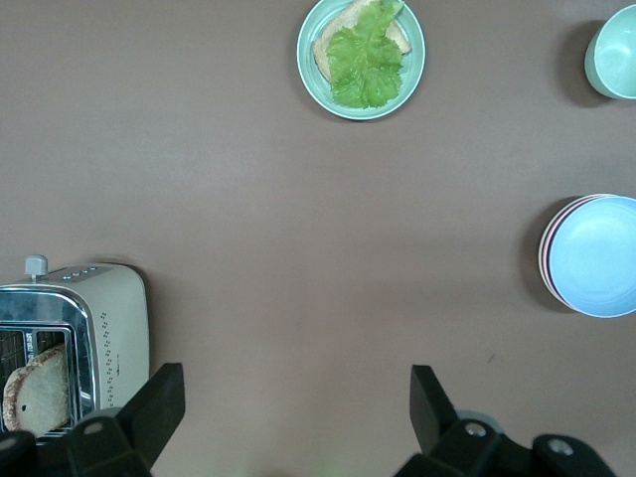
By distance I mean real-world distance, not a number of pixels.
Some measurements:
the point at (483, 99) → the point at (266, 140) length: 14 inches
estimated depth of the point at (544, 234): 25 inches
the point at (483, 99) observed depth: 24 inches
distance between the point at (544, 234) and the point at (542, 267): 2 inches
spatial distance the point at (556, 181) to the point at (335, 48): 17 inches
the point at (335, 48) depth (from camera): 23 inches
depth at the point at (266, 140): 24 inches
